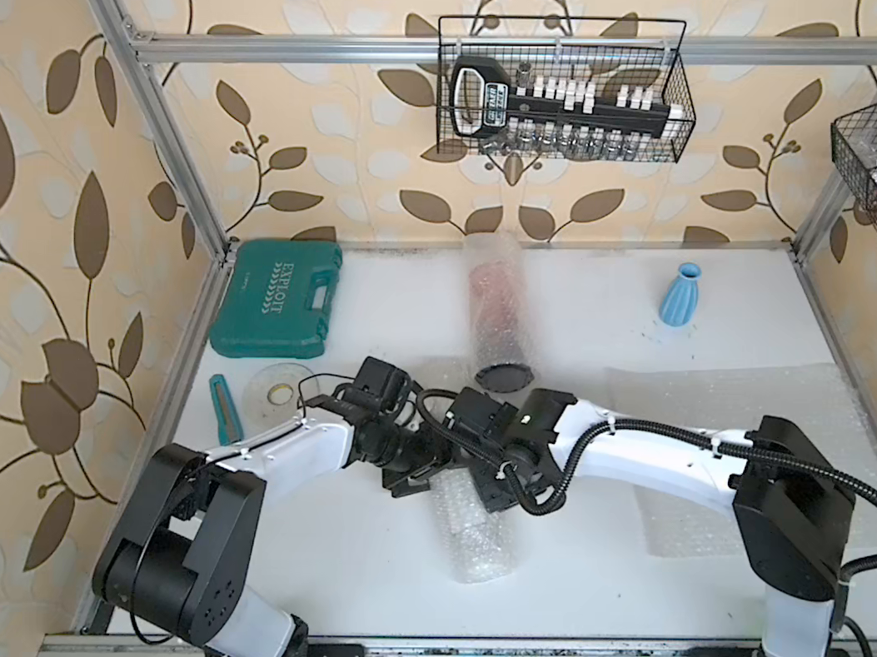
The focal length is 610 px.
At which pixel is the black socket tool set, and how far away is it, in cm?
(547, 114), 86.2 cm
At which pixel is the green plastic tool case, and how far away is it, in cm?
(276, 300), 108.0 cm
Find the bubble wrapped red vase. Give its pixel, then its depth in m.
(496, 271), 1.059 m
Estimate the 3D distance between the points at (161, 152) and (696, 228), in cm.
101.2
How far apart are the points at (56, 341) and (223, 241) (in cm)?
48.2
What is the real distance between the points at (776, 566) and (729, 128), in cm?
79.2
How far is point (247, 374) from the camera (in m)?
1.045
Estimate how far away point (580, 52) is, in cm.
92.2
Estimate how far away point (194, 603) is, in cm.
44.0
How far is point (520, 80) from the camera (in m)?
0.824
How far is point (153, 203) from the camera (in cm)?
104.4
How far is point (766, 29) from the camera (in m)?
0.921
